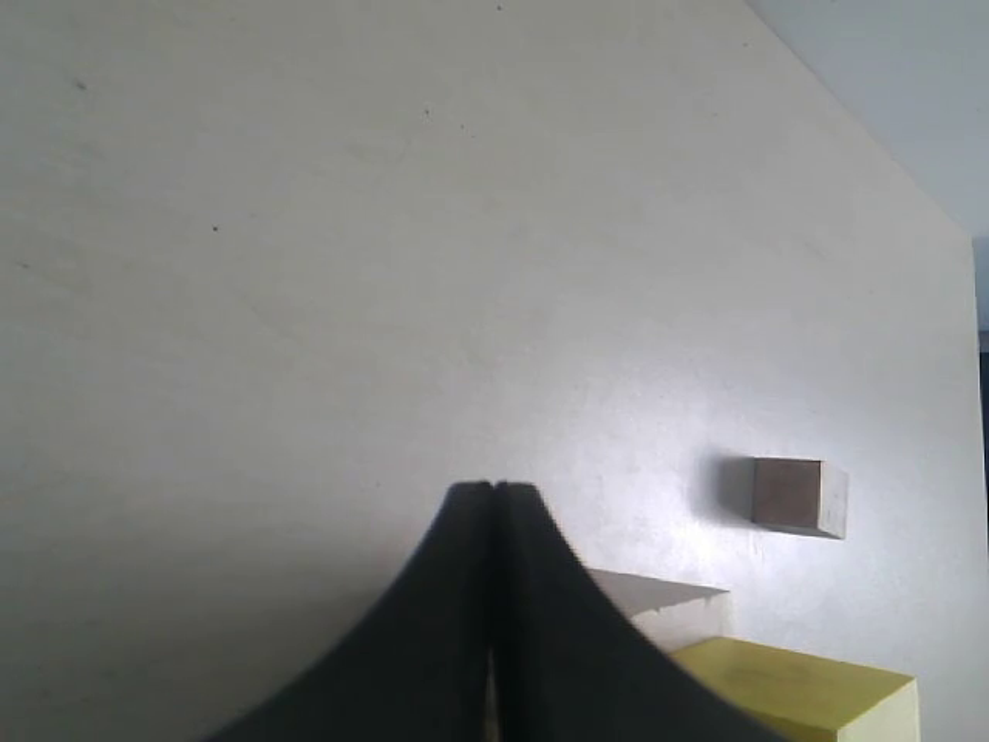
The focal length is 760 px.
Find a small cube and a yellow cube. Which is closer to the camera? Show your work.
Small cube: pixel (801, 493), depth ≈ 43.8 cm
Yellow cube: pixel (815, 699), depth ≈ 19.3 cm
Compare the depths: 19.3 < 43.8
Closer to the camera: yellow cube
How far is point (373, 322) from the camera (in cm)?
26.2
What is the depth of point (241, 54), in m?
0.234
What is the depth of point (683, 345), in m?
0.414
